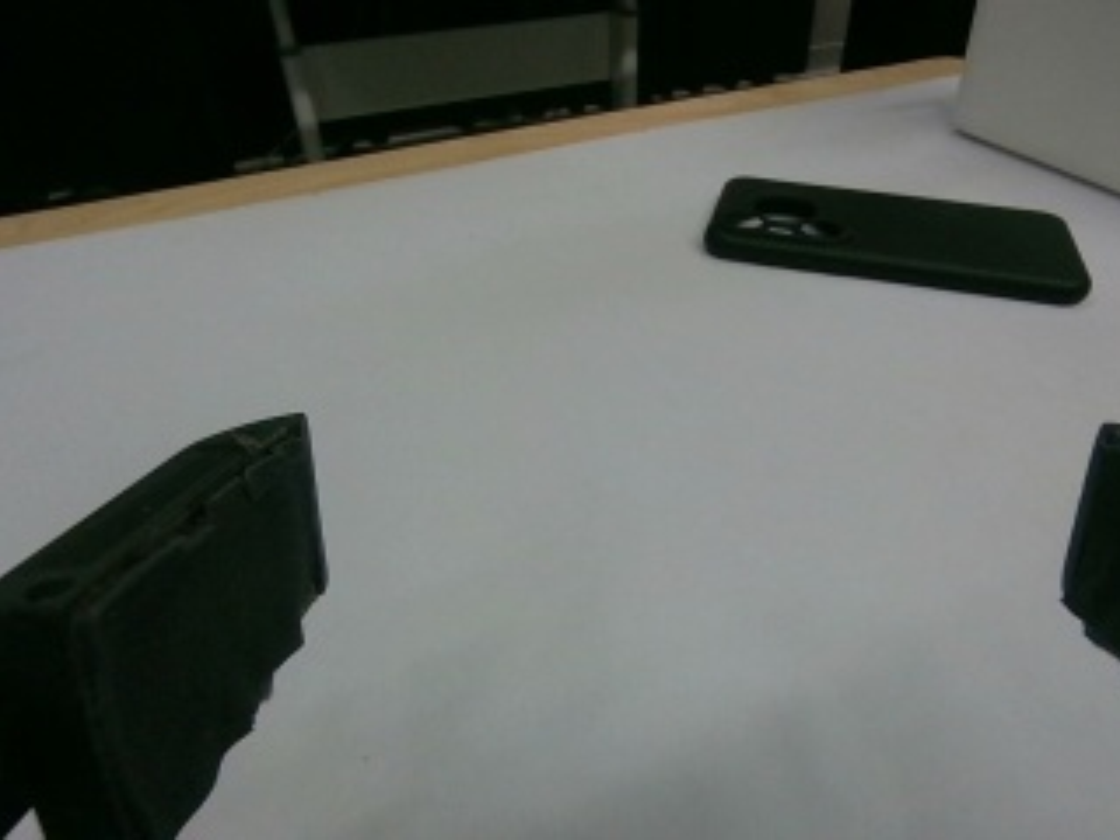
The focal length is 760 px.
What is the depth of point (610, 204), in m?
0.388
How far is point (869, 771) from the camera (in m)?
0.164
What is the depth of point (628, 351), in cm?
28.5
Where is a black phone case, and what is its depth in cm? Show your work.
Position in the image: (981, 250)
Edge pixels: (715, 212), (1083, 262)
Span in the image = sqrt((1083 - 715)**2 + (262 - 212)**2) = 371 px
True span ~ 16.2 cm
Distance = focal length * true span / span in the image = 760 * 16.2 / 371 = 33.2 cm
